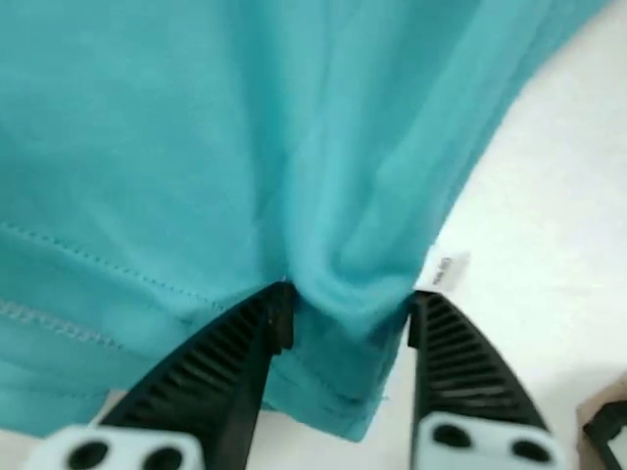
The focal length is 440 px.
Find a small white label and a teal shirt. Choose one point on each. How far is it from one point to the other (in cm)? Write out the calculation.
Small white label: pixel (445, 266), depth ≈ 12.8 cm
Teal shirt: pixel (203, 152), depth ≈ 11.4 cm
Offset across the image ≈ 7.3 cm
Depth offset = 12.8 - 11.4 = 1.4 cm
Total distance = √(offset across the image² + depth offset²) = √(7.3² + 1.4²) = 7.4 cm
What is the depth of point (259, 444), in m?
0.155
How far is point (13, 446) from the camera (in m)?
0.152
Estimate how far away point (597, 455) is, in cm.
16.2
